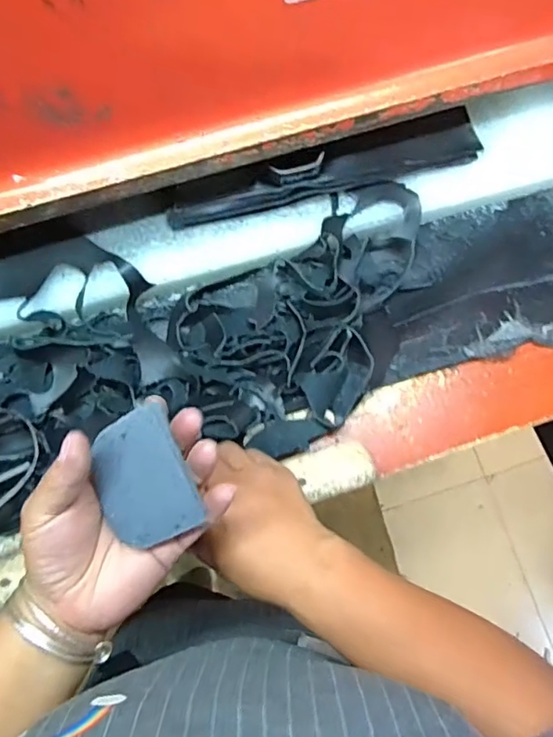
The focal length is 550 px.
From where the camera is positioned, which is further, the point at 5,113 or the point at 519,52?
the point at 519,52

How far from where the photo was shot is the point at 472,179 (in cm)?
54.2

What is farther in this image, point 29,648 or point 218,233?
point 218,233

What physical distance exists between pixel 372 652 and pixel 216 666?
3.86 inches

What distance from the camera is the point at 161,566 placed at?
320mm

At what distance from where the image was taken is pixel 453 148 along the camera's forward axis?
1.697 feet

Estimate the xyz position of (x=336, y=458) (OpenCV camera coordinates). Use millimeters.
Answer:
(49, 73, 448)

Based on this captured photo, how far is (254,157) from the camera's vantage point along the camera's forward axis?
1.502ft

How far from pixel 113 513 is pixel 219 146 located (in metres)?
0.293

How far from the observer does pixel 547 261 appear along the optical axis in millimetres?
528

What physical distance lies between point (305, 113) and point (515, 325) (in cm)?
26.5

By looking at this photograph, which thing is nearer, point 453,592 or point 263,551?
point 263,551

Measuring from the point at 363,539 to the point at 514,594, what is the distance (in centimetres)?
46.0

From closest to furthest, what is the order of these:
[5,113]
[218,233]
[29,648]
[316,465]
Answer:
[29,648] → [5,113] → [316,465] → [218,233]

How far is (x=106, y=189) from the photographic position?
437 mm

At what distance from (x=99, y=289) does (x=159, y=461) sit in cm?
22.9

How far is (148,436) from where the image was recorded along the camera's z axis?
0.313m

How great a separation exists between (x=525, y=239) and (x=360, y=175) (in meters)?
0.177

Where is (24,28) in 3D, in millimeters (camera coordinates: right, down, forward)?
(-141, -190, 306)

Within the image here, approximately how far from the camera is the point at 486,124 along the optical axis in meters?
0.535

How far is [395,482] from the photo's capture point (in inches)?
56.70

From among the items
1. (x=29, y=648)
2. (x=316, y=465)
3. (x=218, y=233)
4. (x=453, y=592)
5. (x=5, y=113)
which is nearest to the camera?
(x=29, y=648)

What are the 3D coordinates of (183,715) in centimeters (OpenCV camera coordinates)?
(-4.2, 15.7, 24.8)
